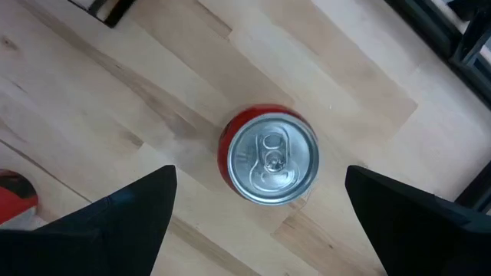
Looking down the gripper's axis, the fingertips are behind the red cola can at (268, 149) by 0.03 m.
